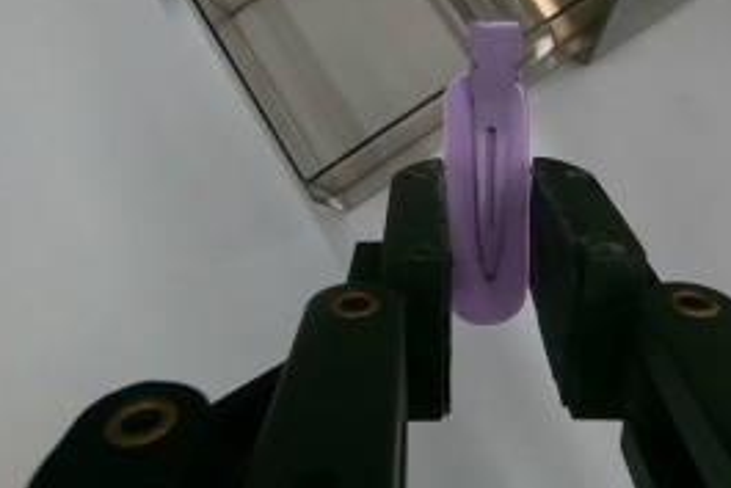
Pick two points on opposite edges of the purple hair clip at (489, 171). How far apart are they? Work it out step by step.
True size: about 1.3 cm
Opposite edges: (445, 173), (528, 170)
Size in the image = sqrt((528 - 445)^2 + (173 - 170)^2) = 83 px
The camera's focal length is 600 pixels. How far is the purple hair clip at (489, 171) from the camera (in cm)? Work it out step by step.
Depth = focal length * true size / size in the image = 600 * 1.3 / 83 = 9.4 cm
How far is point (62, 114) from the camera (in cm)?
20.2
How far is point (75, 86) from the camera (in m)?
0.203
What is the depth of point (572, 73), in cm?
18.7
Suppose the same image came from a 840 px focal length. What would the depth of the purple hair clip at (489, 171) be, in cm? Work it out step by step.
Depth = focal length * true size / size in the image = 840 * 1.3 / 83 = 13.2 cm
